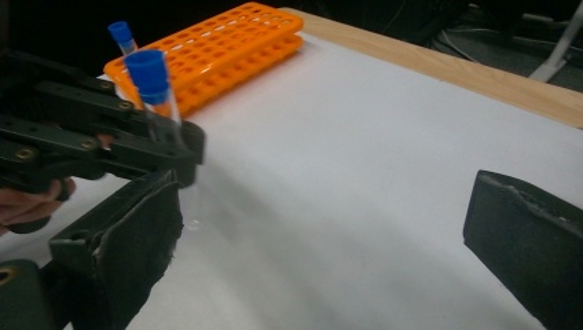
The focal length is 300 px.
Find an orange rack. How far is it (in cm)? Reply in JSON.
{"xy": [223, 50], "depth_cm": 36.7}
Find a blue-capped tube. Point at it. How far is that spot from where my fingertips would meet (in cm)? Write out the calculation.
Where the fingertips would meet: pixel (314, 182), depth ≈ 11.2 cm
Blue-capped tube: pixel (145, 61), depth ≈ 12.1 cm
Ahead = object depth − fingertip depth = 12.1 − 11.2 = 0.9 cm
Right of the fingertips ≈ -6.8 cm
Down from the fingertips ≈ -4.9 cm
Total distance = √(ahead² + right² + down²) = √(0.9² + (-6.8)² + (-4.9)²) = 8.4 cm
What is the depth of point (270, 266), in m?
0.223
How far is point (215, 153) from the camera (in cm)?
31.2
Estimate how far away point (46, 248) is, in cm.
25.5
